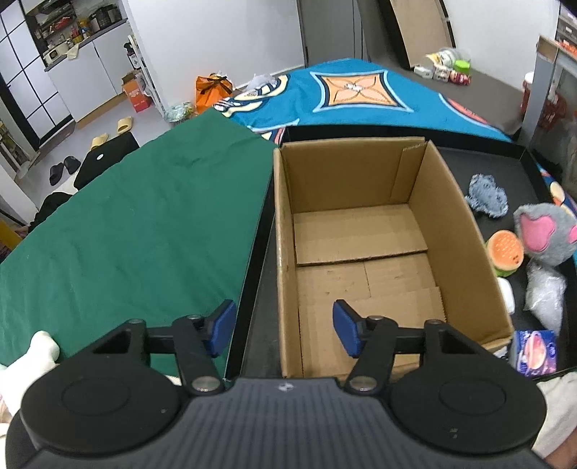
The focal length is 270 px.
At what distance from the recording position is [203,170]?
15.84 inches

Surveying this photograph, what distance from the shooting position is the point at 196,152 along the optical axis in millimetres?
432

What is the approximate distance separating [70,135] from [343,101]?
105.42 inches

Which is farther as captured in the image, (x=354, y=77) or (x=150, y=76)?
(x=150, y=76)

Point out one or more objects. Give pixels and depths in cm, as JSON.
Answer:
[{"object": "cardboard box", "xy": [364, 253], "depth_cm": 26.4}]

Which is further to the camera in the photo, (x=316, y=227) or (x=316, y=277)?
(x=316, y=227)

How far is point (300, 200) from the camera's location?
29.1 centimetres

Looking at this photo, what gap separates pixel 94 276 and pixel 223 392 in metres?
0.377

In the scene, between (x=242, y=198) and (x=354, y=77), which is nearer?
(x=242, y=198)

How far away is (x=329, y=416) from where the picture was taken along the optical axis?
0.048 m

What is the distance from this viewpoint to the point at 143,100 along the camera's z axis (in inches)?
61.28

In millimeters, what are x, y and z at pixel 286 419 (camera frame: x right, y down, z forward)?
(0, 37, 47)

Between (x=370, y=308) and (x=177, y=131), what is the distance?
1.579 feet

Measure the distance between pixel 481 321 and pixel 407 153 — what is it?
0.168m

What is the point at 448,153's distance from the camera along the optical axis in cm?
33.4

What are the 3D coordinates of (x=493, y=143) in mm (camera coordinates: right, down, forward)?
(329, -152, 304)

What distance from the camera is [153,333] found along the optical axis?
3.45 inches

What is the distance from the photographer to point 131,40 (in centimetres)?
101.0
